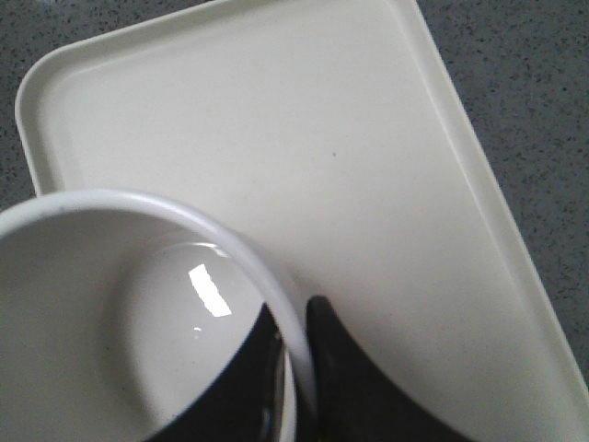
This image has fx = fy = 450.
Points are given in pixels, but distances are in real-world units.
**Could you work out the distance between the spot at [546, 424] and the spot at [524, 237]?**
92 mm

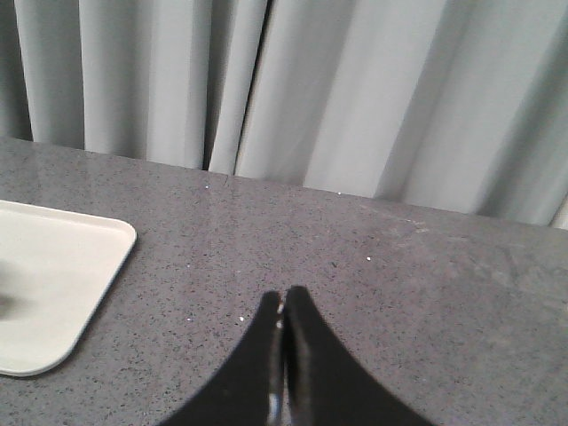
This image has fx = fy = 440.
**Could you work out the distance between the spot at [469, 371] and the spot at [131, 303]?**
349 mm

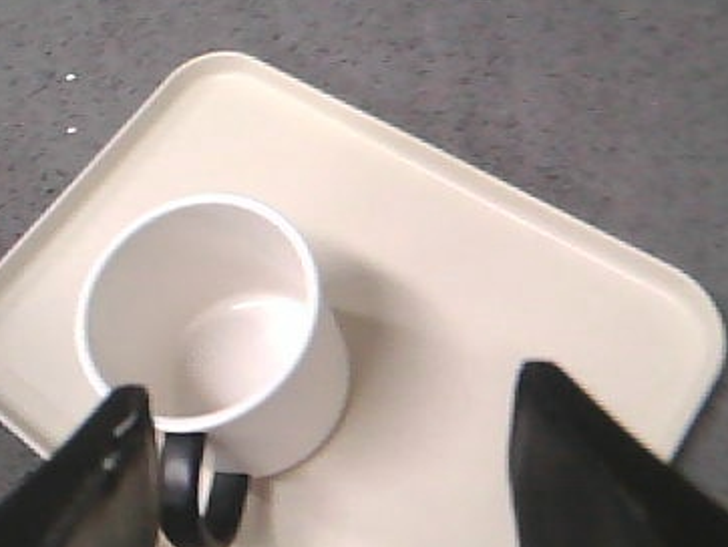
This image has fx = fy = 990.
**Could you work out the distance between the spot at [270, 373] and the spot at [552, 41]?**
222 mm

